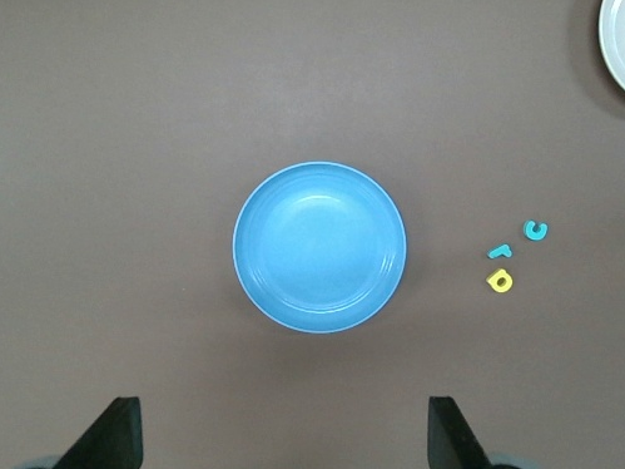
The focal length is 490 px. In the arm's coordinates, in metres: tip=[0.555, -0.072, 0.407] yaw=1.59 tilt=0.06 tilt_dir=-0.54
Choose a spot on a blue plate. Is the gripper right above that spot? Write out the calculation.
Blue plate: at (321, 245)
Where the gripper would land: (319, 228)
Gap right in the picture ≈ 0.003 m
Gap up in the picture ≈ -0.019 m
Picture right, in the arm's axes = (cos(yaw), sin(yaw)) = (cos(1.59), sin(1.59)) = (-0.019, 1.000)
Picture up, in the arm's axes = (-sin(yaw), cos(yaw)) = (-1.000, -0.019)
Move = gap right × picture right + gap up × picture up = 0.003 × (-0.019, 1.000) + (-0.019) × (-1.000, -0.019) = (0.019, 0.003) m
New position = tip + move = (0.555, -0.072) + (0.019, 0.003) = (0.574, -0.069) m
Length of the move = √(0.019² + 0.003²) = 0.019 m
Lined up (within 0.02 m)? 0.019 < 0.02, so yes
